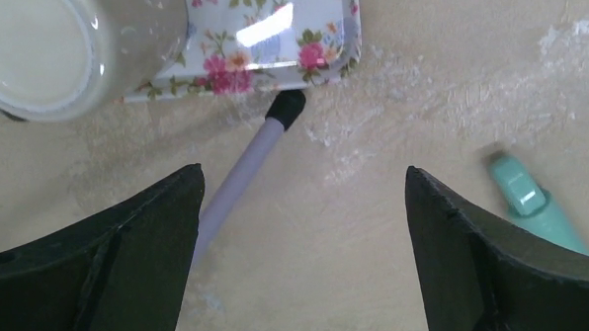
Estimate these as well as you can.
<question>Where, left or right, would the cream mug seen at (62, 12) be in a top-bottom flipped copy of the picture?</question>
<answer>left</answer>
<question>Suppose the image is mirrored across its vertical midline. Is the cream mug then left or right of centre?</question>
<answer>right</answer>
